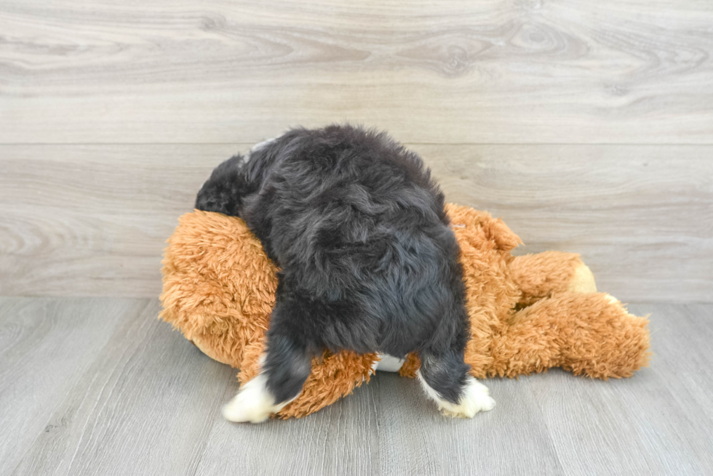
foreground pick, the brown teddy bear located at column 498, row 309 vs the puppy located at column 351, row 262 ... The puppy
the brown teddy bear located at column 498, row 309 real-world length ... 47.2 cm
